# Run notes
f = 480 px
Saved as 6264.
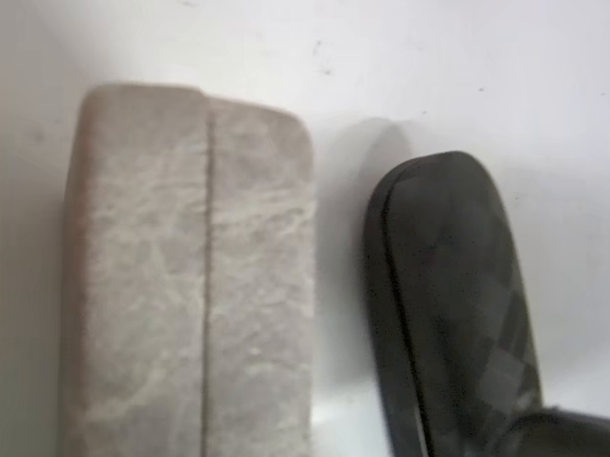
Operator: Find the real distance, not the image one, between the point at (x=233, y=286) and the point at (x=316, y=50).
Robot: Approximately 0.134 m
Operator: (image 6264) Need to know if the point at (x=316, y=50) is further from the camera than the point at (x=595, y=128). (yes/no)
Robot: No
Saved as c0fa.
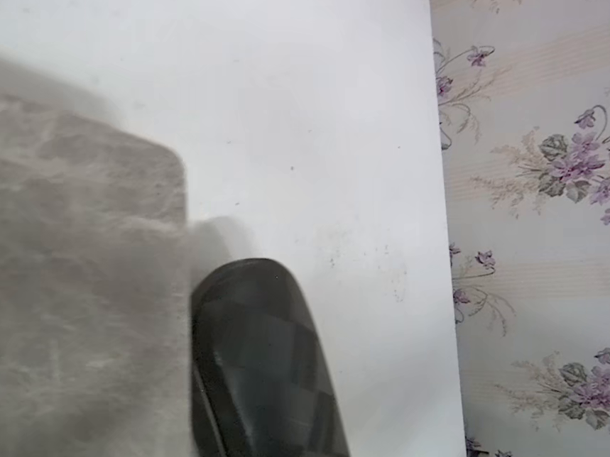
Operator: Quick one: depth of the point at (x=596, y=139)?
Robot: Approximately 0.605 m
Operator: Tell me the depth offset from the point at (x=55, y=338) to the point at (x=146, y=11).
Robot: Approximately 0.084 m
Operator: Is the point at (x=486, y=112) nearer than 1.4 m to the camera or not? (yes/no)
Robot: Yes
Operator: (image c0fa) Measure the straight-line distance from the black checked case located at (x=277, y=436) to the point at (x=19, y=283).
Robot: Approximately 0.111 m
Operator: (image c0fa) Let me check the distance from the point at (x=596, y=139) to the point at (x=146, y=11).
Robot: Approximately 0.549 m
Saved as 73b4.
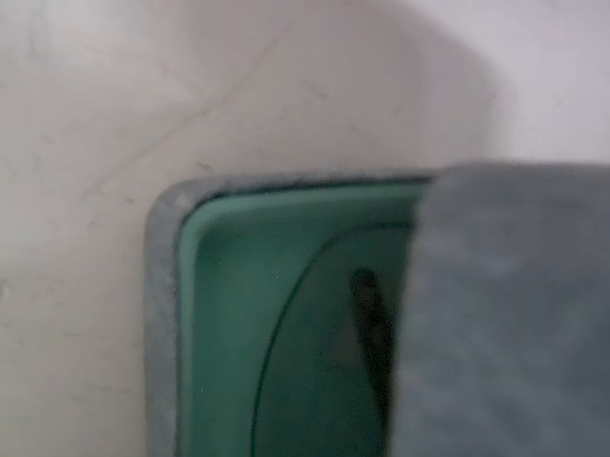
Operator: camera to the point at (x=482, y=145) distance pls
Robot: Approximately 0.114 m
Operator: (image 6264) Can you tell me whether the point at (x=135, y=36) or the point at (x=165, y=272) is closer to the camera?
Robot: The point at (x=165, y=272)
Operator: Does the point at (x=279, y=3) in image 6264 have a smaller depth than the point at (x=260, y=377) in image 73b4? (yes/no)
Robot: No
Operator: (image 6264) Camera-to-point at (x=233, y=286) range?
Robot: Approximately 0.069 m
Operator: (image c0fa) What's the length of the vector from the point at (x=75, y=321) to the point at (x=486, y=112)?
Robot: Approximately 0.612 m
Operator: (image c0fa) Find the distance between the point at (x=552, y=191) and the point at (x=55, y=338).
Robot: Approximately 0.615 m
